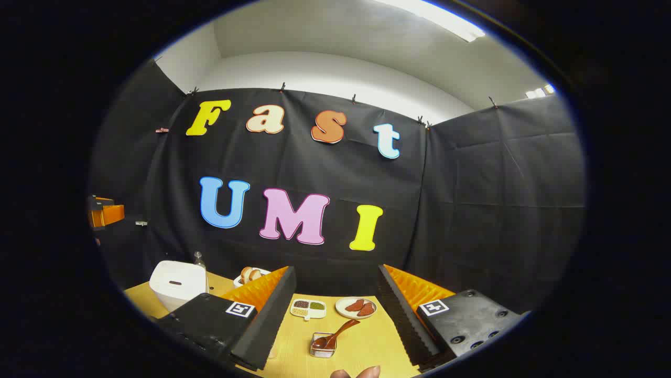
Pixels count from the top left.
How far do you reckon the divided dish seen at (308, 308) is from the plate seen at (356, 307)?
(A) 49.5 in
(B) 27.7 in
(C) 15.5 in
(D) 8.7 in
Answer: (D)
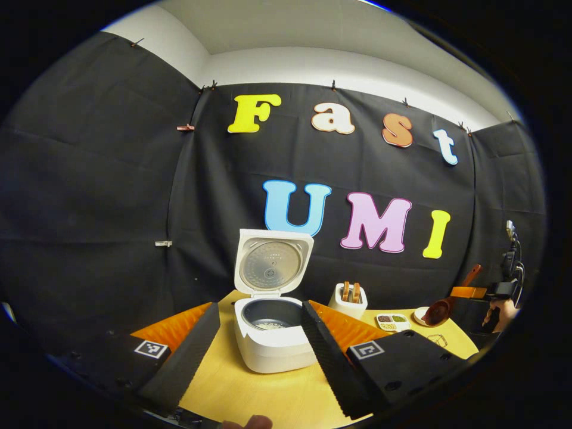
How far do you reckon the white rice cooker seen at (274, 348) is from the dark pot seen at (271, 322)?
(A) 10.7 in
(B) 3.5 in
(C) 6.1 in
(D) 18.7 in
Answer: (A)
